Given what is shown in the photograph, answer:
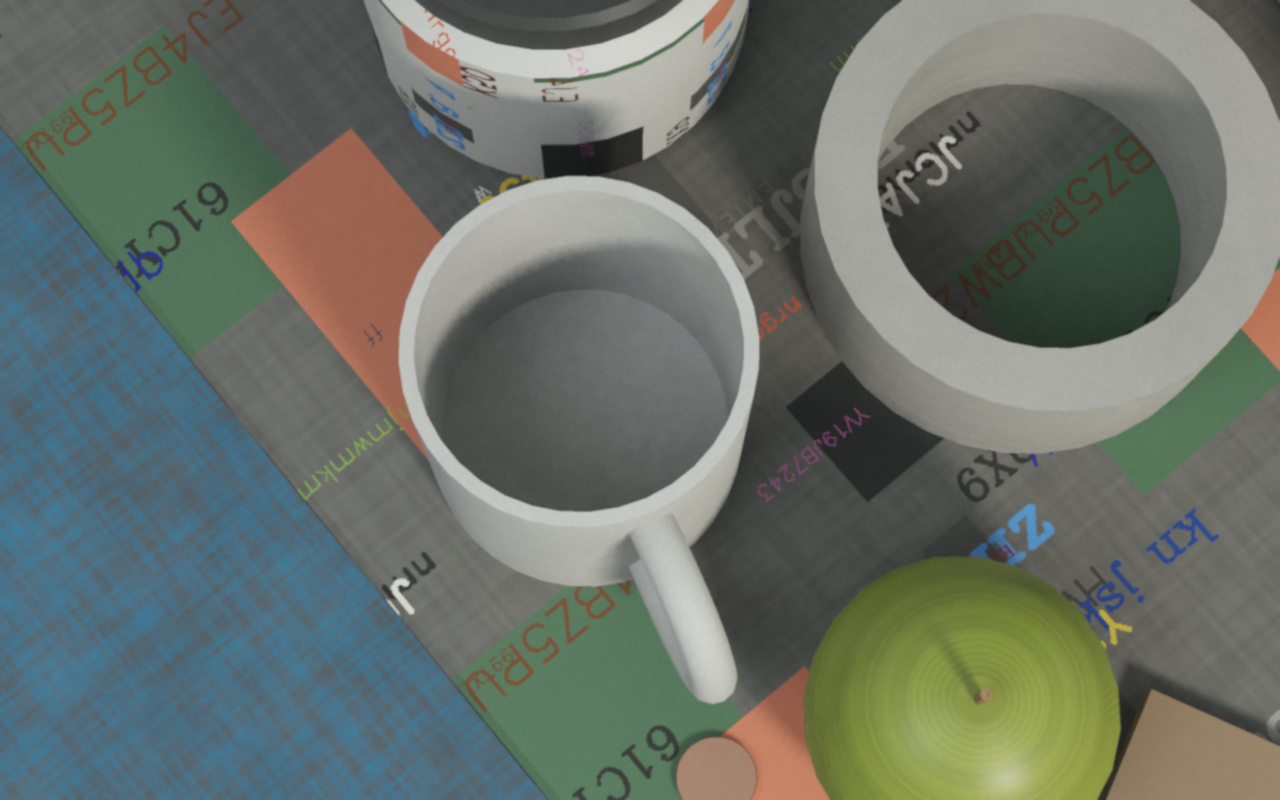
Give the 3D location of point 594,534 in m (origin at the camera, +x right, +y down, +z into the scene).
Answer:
(-0.009, 0.027, 0.520)

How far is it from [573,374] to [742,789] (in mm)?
102

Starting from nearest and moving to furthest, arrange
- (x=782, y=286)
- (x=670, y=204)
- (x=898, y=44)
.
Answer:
1. (x=670, y=204)
2. (x=898, y=44)
3. (x=782, y=286)

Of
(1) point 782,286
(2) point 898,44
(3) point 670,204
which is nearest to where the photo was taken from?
(3) point 670,204

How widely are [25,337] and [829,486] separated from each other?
2.697 ft

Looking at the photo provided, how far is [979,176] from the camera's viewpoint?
2.011 ft

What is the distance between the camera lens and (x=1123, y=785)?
57.6 cm

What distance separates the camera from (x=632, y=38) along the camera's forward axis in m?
0.535

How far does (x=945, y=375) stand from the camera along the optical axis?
1.816 ft

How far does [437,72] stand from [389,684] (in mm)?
777

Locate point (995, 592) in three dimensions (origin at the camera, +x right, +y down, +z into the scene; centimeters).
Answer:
(7.4, 4.0, 53.8)

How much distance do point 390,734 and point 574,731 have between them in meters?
0.722

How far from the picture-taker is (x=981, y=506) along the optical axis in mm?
596

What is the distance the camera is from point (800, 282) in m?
0.607

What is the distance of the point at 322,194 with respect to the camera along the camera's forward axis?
61.1 centimetres

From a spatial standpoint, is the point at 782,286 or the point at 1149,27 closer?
the point at 1149,27

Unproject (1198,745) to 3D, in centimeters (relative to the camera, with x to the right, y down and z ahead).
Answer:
(12.4, 7.7, 57.7)

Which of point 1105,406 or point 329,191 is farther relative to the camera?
point 329,191

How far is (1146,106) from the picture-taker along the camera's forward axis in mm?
598

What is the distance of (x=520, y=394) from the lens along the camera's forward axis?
0.597 meters

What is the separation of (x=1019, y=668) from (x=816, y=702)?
4.5cm

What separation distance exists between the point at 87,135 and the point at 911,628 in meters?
0.231
